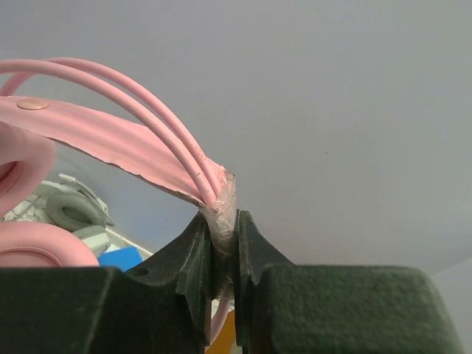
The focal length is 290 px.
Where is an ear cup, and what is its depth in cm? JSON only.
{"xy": [72, 212], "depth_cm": 57.2}
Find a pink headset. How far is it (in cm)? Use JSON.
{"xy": [171, 161], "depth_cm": 11.8}
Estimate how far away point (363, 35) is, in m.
0.443
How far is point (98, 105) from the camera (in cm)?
51.3
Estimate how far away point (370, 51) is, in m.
0.457
